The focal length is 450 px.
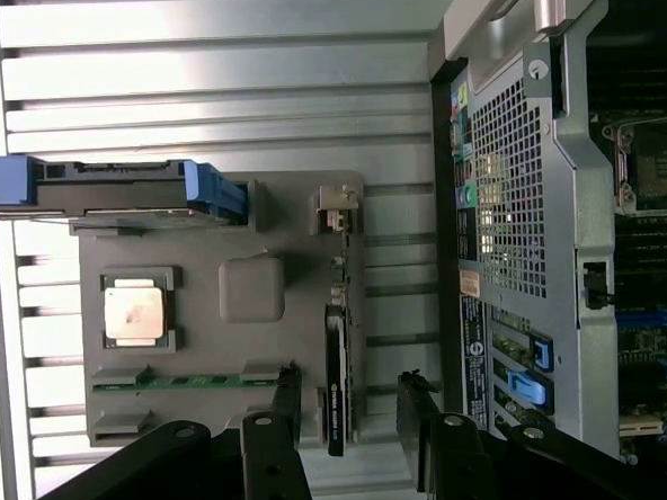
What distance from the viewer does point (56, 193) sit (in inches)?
7.45

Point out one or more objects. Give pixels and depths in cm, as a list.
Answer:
- tray (276, 211): 34.2 cm
- case (512, 177): 24.4 cm
- gpu (337, 358): 27.1 cm

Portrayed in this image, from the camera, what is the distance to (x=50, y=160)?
1.119 feet

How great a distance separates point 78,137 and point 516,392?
354mm

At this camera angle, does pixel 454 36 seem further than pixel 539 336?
Yes

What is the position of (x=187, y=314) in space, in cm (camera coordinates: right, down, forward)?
(-11.2, 5.0, 33.8)

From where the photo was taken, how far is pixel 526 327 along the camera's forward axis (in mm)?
237

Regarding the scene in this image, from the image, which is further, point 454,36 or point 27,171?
point 454,36

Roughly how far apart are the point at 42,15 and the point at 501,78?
34.3 centimetres

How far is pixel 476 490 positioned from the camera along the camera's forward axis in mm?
74

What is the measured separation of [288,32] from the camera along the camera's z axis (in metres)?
0.34

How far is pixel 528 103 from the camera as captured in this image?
0.716 ft

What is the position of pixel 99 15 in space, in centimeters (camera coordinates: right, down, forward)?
(-18.1, -18.2, 33.9)

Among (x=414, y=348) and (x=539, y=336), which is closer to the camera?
(x=539, y=336)

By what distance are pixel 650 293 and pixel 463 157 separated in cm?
18.4

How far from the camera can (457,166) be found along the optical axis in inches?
12.84

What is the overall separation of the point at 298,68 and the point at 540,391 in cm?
27.9

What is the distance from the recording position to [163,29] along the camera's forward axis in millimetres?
341
